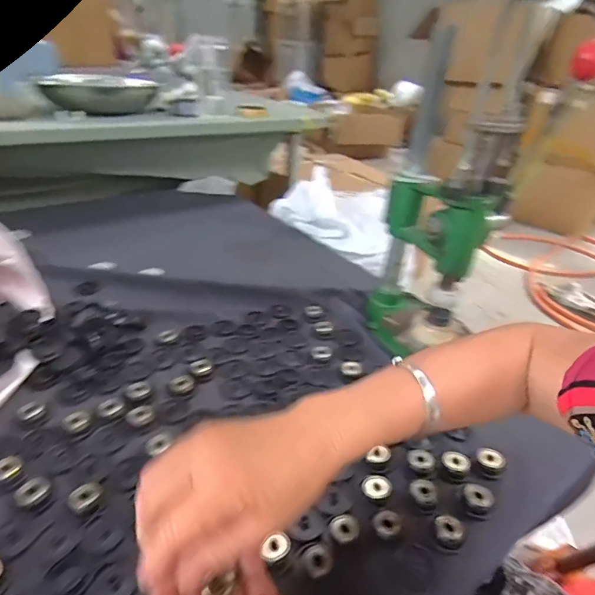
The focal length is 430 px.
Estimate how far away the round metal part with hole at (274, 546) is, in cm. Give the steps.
Opposite edges: (275, 533), (275, 563)
Actual span ≈ 2.4 cm
Apparent span = 563 − 533 = 30 px
Depth = focal length × actual span ÷ apparent span = 430 × 2.4 ÷ 30 = 34.4 cm
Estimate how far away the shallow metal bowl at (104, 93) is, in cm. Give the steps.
Opposite edges: (35, 84), (159, 88)
Actual span ≈ 27.9 cm
Apparent span = √((159 − 35)² + (88 − 84)²) = 124 px
Depth = focal length × actual span ÷ apparent span = 430 × 27.9 ÷ 124 = 96.8 cm
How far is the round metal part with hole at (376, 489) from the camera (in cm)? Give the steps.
Opposite edges: (361, 489), (392, 489)
Actual span ≈ 2.9 cm
Apparent span = 392 − 361 = 31 px
Depth = focal length × actual span ÷ apparent span = 430 × 2.9 ÷ 31 = 40.2 cm
